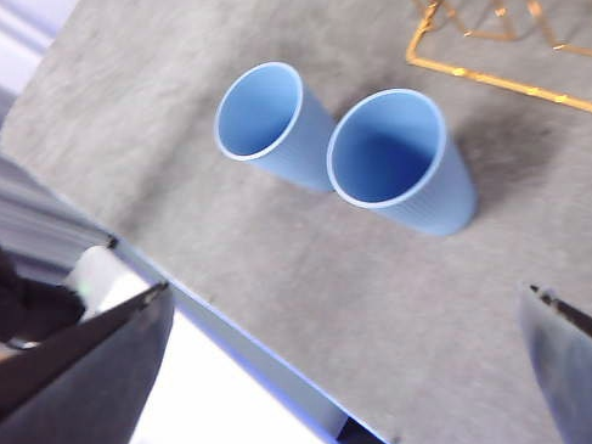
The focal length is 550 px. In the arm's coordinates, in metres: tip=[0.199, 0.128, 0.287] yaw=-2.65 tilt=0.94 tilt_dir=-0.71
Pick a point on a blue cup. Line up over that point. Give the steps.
Blue cup: at (394, 163)
Where the gripper would land: (554, 426)
Error right in the picture ≈ -0.084 m
Error up in the picture ≈ 0.188 m
Picture right, in the arm's axes = (cos(yaw), sin(yaw)) = (cos(-2.65), sin(-2.65)) = (-0.882, -0.472)
Picture up, in the arm's axes = (-sin(yaw), cos(yaw)) = (0.472, -0.882)
Move = error right × picture right + error up × picture up = -0.084 × (-0.882, -0.472) + 0.188 × (0.472, -0.882) = (0.163, -0.126) m
Goal = tip + move = (0.199, 0.128) + (0.163, -0.126) = (0.362, 0.002) m
Distance to move = √(0.163² + (-0.126)²) = 0.206 m
Already lined up (within 0.02 m)? 0.206 ≥ 0.02, so no
